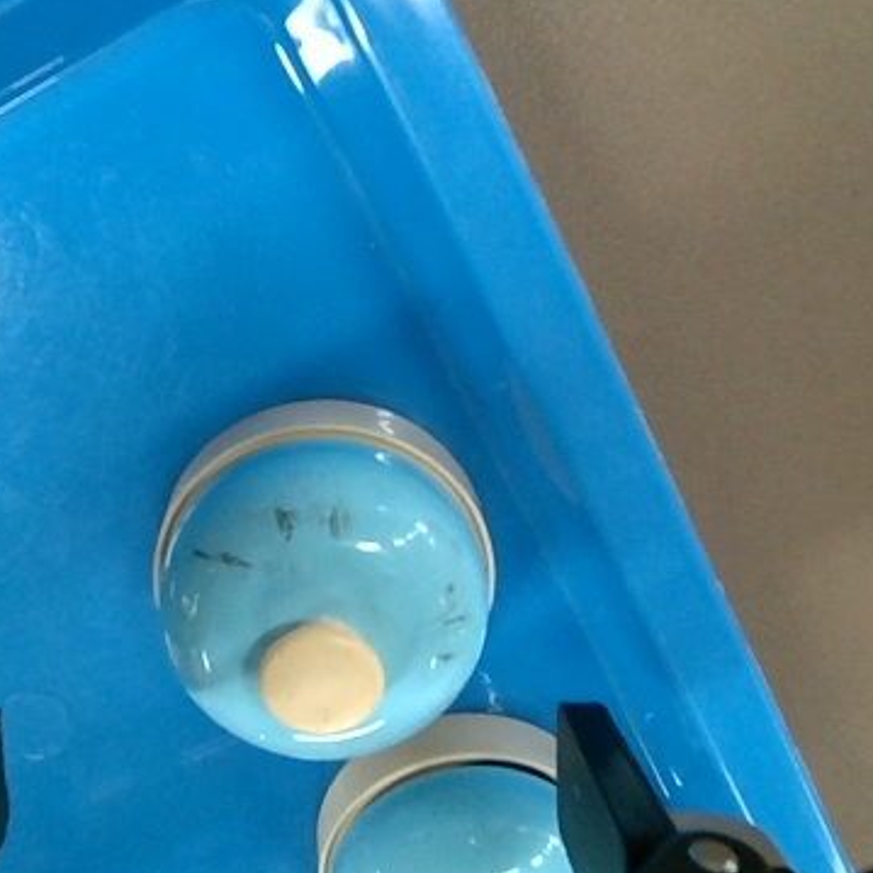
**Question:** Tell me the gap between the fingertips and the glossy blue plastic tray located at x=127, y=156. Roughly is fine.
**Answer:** 10 centimeters

